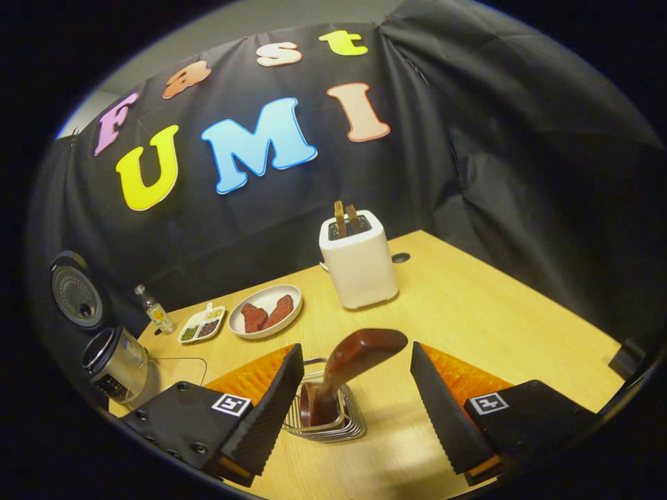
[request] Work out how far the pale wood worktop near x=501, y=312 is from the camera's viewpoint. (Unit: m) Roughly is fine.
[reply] 0.27
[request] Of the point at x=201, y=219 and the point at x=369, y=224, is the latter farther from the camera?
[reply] No.
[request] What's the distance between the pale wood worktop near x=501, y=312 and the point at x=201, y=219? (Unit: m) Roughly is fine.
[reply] 0.87
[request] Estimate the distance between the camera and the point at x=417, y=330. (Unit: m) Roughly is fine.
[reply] 0.31
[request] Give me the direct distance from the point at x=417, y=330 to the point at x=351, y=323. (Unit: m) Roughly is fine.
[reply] 0.12
